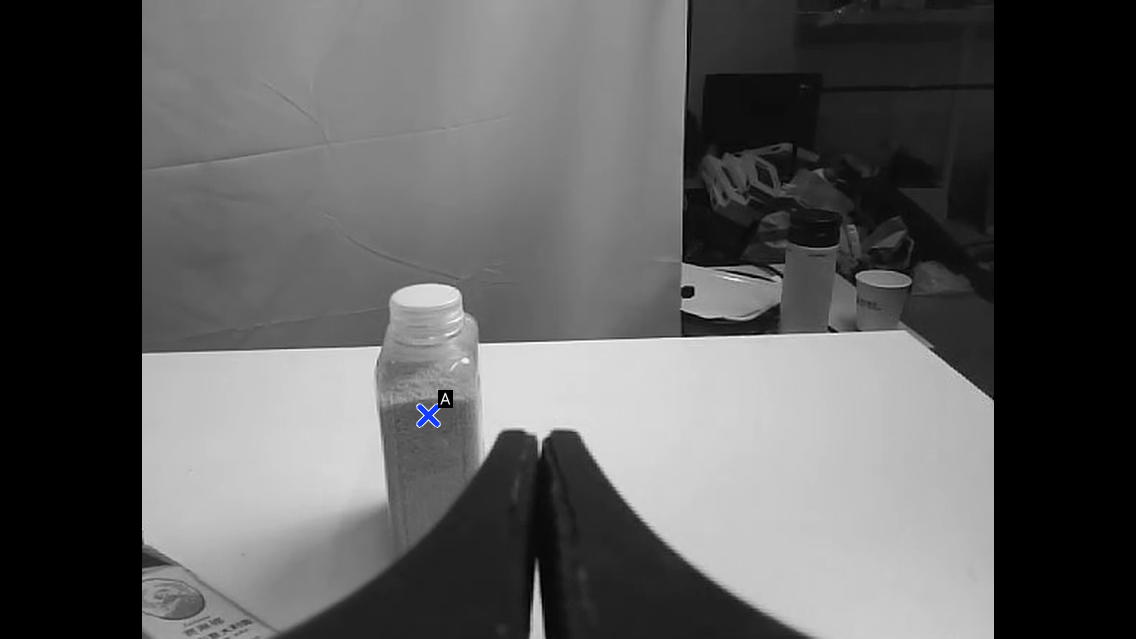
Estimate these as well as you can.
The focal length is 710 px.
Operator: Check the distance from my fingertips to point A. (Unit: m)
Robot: 0.260 m
